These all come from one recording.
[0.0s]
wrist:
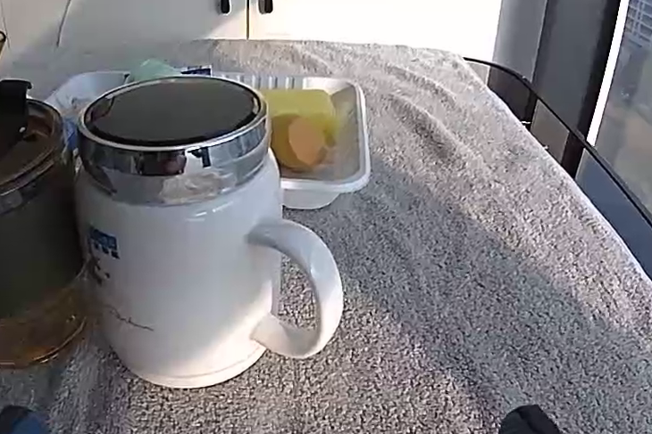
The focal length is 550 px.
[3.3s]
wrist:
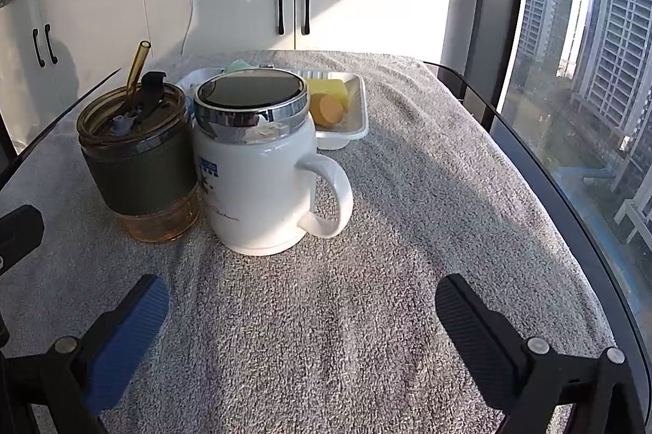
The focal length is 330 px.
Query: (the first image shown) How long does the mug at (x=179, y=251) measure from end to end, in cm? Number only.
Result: 13.7
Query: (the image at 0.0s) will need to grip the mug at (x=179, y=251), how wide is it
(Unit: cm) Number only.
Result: 8.2
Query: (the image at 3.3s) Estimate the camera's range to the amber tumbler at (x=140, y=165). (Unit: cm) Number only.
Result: 19.7
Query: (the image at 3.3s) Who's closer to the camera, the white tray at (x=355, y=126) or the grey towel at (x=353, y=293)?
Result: grey towel
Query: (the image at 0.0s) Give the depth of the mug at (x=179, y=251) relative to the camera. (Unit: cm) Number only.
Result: 19.9
